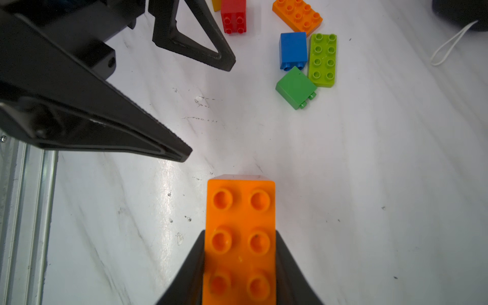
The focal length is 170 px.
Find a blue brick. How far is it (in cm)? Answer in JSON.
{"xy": [293, 56], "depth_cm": 21.2}
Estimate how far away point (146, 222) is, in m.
0.22
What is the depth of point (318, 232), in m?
0.20
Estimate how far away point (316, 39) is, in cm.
21.4
